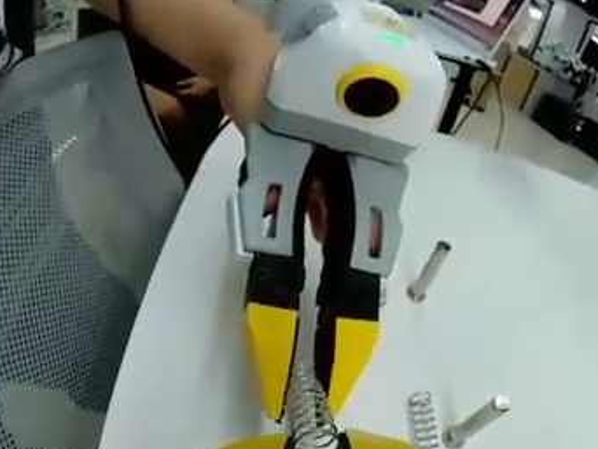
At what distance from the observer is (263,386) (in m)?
0.135

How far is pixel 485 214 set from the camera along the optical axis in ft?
1.401

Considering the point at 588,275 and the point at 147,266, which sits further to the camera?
the point at 588,275

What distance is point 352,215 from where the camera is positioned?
0.173 metres

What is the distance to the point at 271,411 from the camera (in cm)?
13.3

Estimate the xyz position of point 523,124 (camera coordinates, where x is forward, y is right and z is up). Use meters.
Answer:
(3.886, 2.746, 1.325)

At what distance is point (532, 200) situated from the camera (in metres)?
0.498

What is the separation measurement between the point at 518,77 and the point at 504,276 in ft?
16.531

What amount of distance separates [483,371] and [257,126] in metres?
0.236

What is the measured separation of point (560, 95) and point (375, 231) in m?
5.318

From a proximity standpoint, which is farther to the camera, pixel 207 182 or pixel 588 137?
pixel 588 137

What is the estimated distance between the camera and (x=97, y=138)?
248 mm

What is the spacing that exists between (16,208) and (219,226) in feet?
0.579

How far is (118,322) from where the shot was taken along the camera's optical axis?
0.810 ft

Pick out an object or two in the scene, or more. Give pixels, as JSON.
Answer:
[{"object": "held spring", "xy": [312, 421]}]

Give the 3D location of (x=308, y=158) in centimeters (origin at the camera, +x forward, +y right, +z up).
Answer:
(17.0, 0.4, 3.1)

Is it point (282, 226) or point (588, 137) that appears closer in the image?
point (282, 226)

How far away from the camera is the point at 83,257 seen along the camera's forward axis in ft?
0.744
